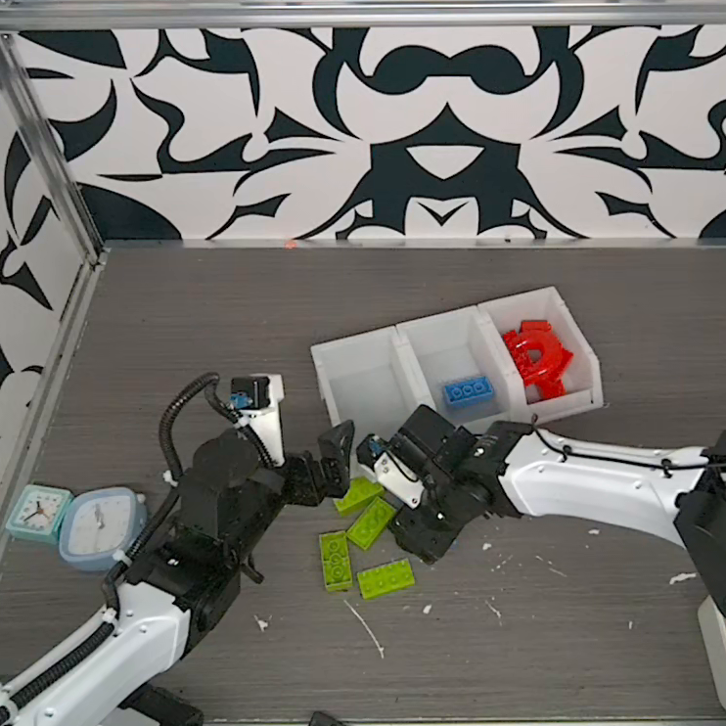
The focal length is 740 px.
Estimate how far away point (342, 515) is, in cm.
92.7
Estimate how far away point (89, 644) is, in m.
0.526
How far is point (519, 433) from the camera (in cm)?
67.7
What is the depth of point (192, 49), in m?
1.015
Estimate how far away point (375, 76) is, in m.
1.058
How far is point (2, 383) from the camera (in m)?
1.035
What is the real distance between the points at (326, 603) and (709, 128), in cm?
87.3
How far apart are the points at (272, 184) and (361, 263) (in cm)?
19.6
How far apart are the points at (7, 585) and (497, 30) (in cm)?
93.7
